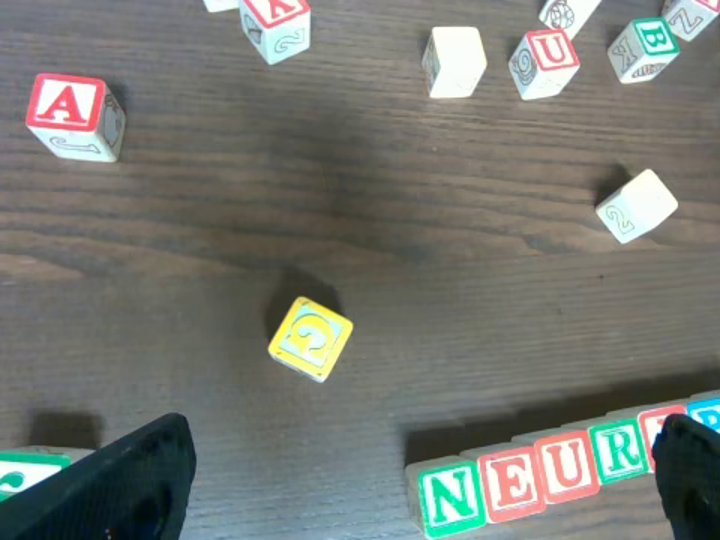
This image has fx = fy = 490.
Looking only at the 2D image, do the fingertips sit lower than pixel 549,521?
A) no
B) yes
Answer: A) no
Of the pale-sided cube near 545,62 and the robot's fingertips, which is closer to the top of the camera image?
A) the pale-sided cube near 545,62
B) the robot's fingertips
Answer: A) the pale-sided cube near 545,62
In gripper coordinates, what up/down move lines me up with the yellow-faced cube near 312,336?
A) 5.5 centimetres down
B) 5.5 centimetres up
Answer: A) 5.5 centimetres down
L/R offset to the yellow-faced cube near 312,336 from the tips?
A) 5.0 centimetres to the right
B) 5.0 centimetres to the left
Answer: B) 5.0 centimetres to the left
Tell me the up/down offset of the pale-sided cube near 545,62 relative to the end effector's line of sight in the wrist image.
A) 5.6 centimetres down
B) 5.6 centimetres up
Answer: B) 5.6 centimetres up
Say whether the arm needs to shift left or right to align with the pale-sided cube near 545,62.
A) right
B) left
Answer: A) right
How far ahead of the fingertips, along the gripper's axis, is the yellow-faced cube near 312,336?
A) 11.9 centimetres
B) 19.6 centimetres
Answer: A) 11.9 centimetres
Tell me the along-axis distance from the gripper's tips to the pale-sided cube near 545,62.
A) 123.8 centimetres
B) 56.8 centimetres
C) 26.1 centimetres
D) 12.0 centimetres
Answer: C) 26.1 centimetres
